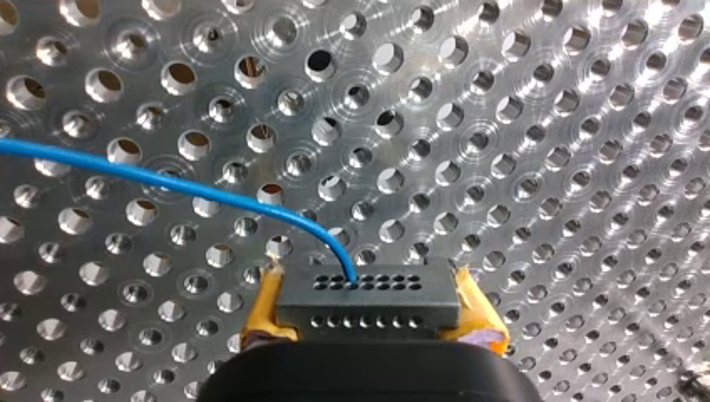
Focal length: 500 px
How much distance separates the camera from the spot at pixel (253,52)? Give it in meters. 0.142 m
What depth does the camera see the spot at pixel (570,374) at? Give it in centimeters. 23.6 cm
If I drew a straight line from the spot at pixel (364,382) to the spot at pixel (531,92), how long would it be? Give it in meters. 0.123 m
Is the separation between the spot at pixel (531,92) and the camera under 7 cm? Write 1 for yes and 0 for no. 0
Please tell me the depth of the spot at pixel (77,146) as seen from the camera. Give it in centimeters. 14.6 cm
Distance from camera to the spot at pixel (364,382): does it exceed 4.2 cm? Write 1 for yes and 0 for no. 1
